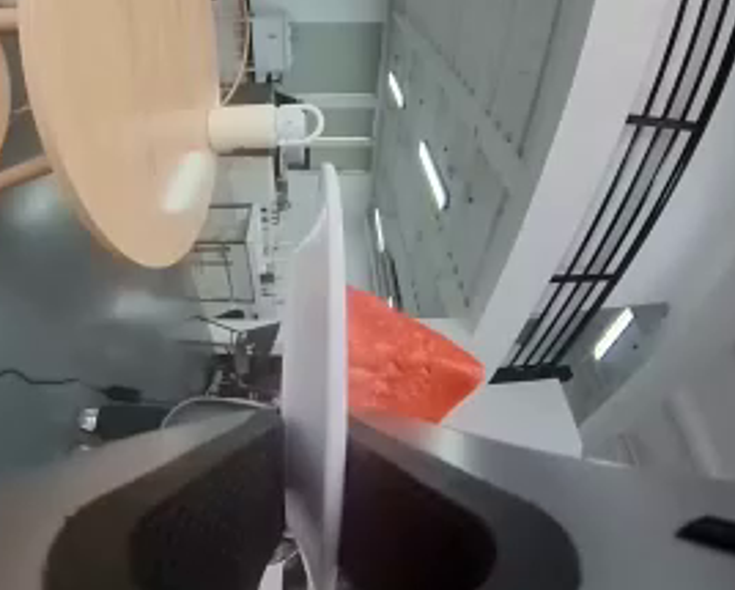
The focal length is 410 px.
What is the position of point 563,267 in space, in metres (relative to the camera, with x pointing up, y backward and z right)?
(0.183, -3.334, 1.613)

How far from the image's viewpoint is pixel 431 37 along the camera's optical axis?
4311 mm

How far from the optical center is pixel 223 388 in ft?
9.970

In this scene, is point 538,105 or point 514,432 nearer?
point 538,105

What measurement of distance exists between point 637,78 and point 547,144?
635mm

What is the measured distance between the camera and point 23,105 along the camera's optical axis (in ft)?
2.938

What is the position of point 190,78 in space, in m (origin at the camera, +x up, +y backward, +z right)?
(0.339, -0.555, -0.277)

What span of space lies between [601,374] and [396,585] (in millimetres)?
5671

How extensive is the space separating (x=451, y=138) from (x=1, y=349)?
410.1 cm

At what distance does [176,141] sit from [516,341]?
3.974 metres

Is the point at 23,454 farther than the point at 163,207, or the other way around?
the point at 23,454

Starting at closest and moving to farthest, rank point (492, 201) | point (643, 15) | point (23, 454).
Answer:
point (23, 454) < point (643, 15) < point (492, 201)

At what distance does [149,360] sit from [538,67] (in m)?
3.111

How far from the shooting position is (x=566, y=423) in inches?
153.36

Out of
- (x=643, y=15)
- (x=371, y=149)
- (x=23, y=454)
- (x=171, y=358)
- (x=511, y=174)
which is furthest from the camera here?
(x=371, y=149)

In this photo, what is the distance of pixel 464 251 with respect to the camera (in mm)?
4010

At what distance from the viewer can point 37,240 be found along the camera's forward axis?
108.3 centimetres

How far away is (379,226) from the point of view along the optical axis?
563.8 cm

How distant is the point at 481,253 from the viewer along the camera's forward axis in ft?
12.088

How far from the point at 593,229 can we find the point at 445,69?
7.374 feet

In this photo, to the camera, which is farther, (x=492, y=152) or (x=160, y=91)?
(x=492, y=152)

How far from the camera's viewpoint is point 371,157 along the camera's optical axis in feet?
19.033

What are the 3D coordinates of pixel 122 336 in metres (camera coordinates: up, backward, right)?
(-0.227, -1.721, -1.110)
